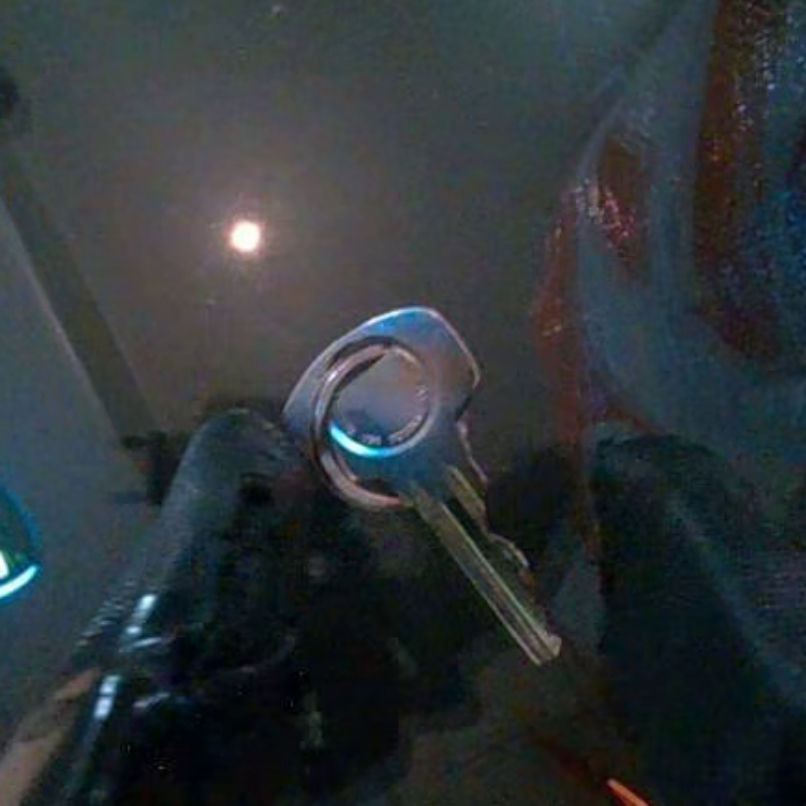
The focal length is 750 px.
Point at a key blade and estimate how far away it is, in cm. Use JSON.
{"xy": [503, 593], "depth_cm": 11.0}
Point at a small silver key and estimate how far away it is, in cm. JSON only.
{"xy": [375, 410], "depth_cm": 11.3}
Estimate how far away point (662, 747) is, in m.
0.08
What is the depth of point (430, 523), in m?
0.11
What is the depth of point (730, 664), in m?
0.07
